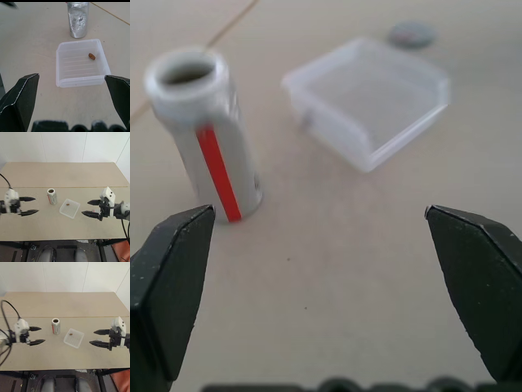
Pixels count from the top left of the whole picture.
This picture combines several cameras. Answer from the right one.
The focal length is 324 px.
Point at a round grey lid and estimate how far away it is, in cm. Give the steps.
Position in the image: (411, 33)
Opposite edges: (389, 31), (435, 39)
Apparent size = sqrt((435 - 389)^2 + (39 - 31)^2) = 47 px
Real size: about 4.9 cm
Depth = focal length * real size / apparent size = 324 * 4.9 / 47 = 33.8 cm
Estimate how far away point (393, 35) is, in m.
0.354
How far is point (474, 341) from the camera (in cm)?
7.8
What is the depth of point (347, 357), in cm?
16.2
